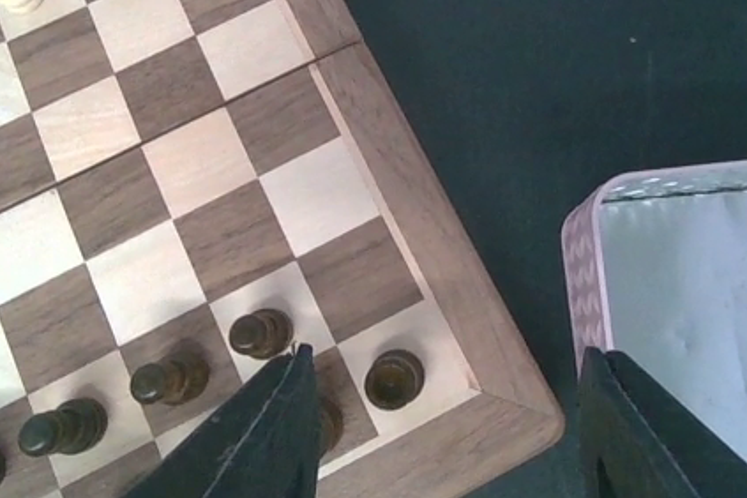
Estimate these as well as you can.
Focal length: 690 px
Q1. tcp to the board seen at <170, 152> along the approach axis, how far
Give it in cm. Answer in JSON.
A1. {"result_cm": 13.3}

Q2. What move in the gripper's own frame would carry the fingertips to the dark-brown pawn seen at <71, 430> (cm)? Answer in JSON. Count right and down and forward as positive.
A2. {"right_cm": -10.5, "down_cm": 8.4, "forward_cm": 6.6}

Q3. Say whether the board is left of the gripper. Answer in JSON.
A3. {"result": true}

